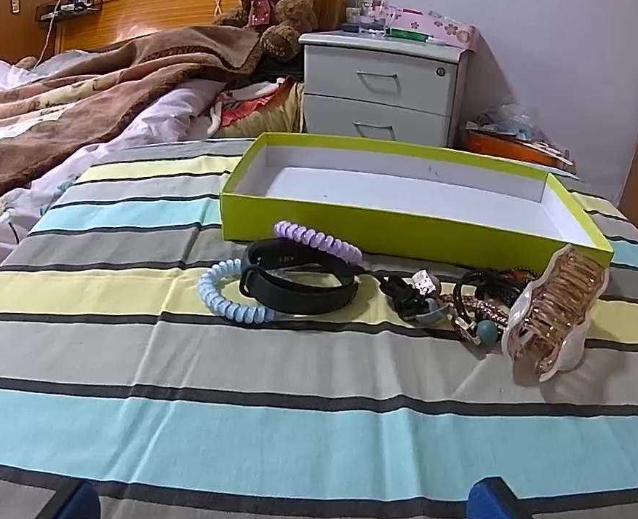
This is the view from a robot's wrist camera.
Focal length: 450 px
Input: Which is the closer of the two, the spot at (449, 47) or the spot at (402, 329)?
Output: The spot at (402, 329)
Input: the empty green box @ (405, 229) or the spot at (624, 170) nearer to camera
Output: The empty green box @ (405, 229)
Input: Which of the spot at (606, 330) and the spot at (484, 369) is the camera farther from?
Output: The spot at (606, 330)
Input: If I'm looking through this camera, how far away is the spot at (119, 44)? [millimeters] Say it as you would aloud.
Output: One thousand six hundred eighty-six millimetres
Input: Give me the direct distance from the spot at (624, 170) to the empty green box @ (405, 229). [millimeters] Say it as you would aloud.
Output: One thousand four hundred forty-eight millimetres
Input: Along the viewing direction, how far away is the spot at (332, 233)? [millimeters] Say it as you would aloud.
Output: Two hundred eighty-six millimetres
